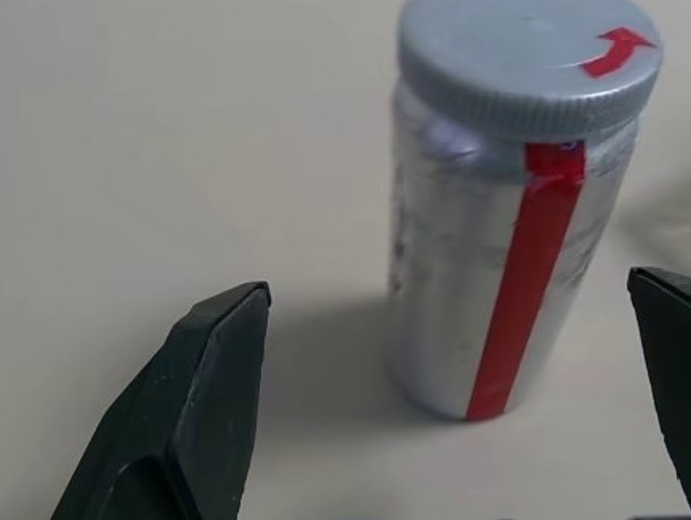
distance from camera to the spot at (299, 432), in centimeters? Somewhere near 19 centimeters.
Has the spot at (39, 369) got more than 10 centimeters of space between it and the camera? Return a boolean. True
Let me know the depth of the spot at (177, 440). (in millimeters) Its depth is about 81 millimeters.
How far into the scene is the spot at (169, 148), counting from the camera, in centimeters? About 28 centimeters from the camera.
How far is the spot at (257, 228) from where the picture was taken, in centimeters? About 25 centimeters.
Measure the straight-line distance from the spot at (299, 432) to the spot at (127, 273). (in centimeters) About 9 centimeters apart.
